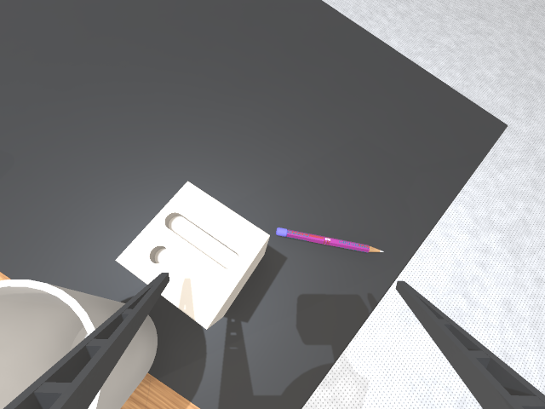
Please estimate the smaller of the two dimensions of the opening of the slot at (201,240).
11 millimeters
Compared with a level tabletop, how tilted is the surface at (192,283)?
0 degrees
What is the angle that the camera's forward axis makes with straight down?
22 degrees
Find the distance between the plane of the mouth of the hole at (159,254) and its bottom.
8 millimeters
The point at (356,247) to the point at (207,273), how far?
142 millimeters
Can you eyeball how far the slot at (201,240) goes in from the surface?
7 millimeters
